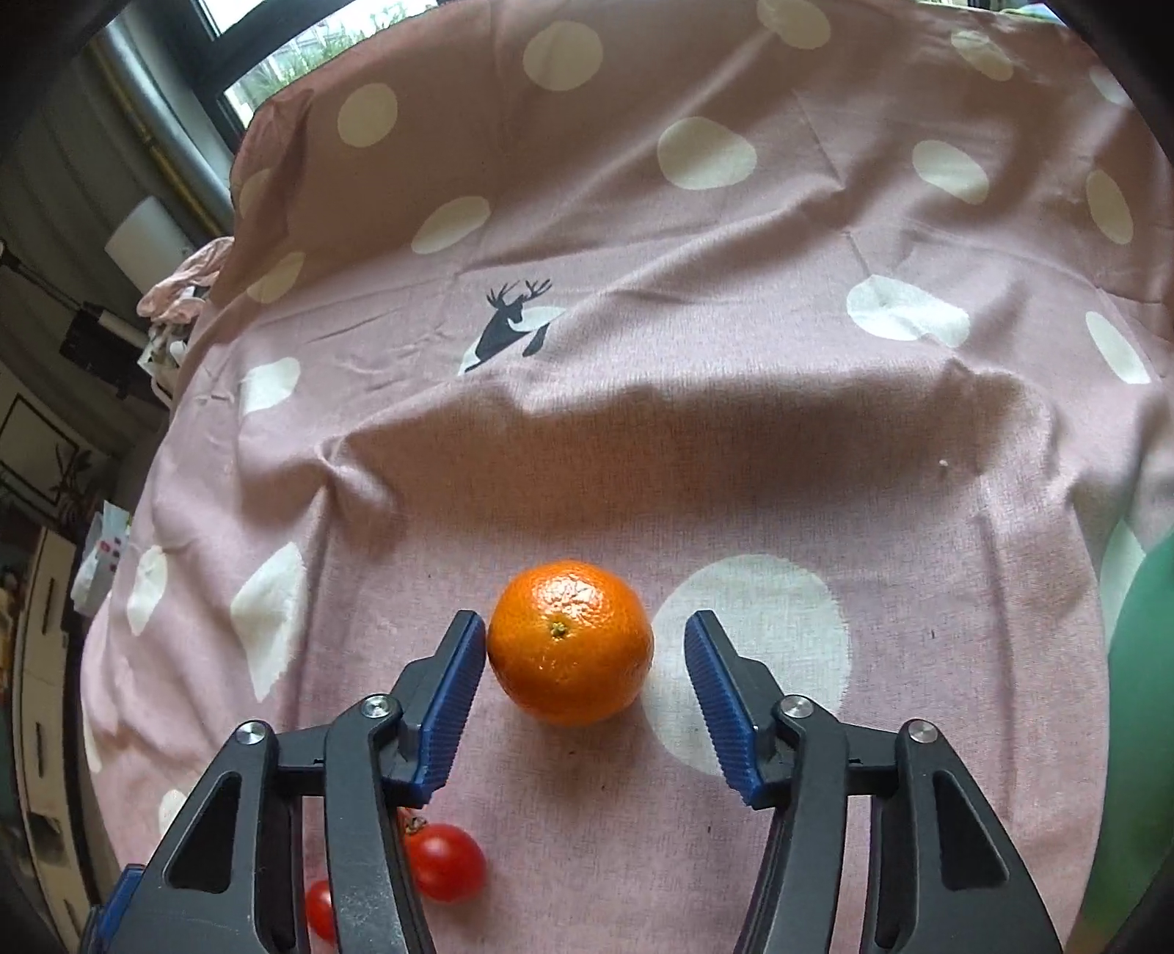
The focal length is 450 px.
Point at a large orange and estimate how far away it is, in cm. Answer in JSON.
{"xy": [569, 641], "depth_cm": 10.6}
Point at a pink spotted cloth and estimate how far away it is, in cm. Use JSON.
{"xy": [780, 312], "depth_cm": 17.5}
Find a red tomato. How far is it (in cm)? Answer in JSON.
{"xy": [446, 862], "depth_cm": 9.8}
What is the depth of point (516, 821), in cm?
12.0
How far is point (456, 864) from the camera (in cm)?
9.9
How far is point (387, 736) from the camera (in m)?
0.070
